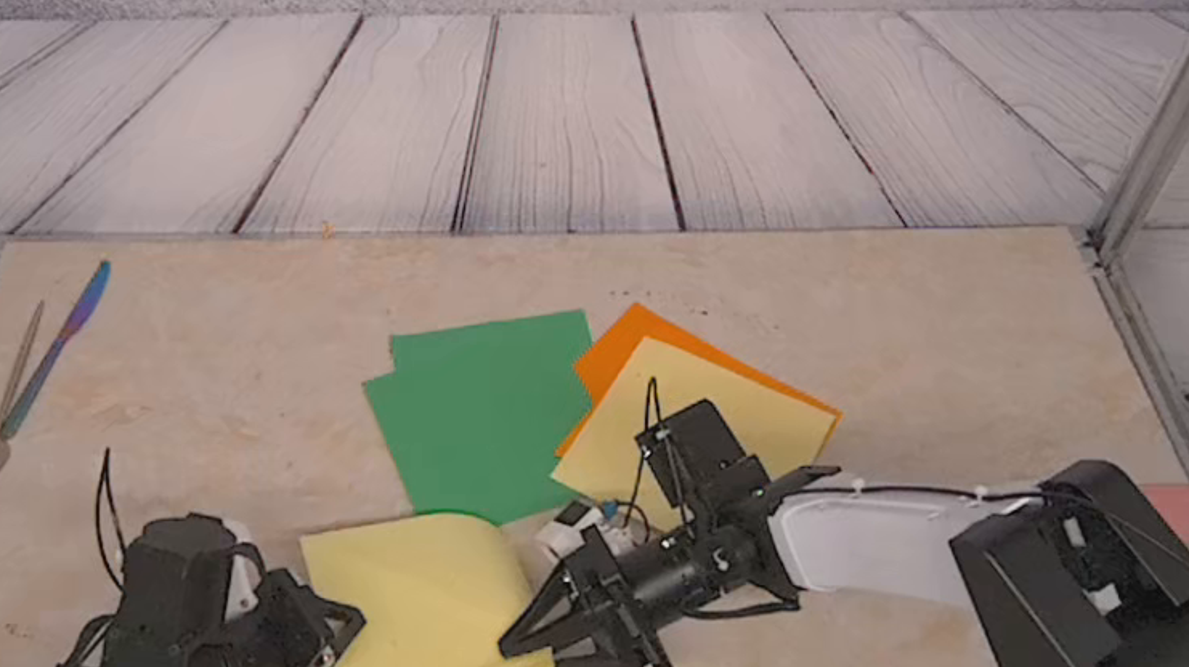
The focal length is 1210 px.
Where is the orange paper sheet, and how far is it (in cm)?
(599, 367), 114.2 cm
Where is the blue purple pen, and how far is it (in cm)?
(97, 287), 121.2 cm
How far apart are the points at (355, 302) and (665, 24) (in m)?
0.394
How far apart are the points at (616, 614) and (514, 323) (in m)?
0.410
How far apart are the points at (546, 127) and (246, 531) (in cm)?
47.9
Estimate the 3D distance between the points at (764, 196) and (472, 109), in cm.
31.8
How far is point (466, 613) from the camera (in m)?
0.880
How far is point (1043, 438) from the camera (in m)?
1.074
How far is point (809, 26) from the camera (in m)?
1.091
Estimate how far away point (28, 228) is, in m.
1.267
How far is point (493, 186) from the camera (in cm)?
123.3
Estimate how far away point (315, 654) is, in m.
0.779
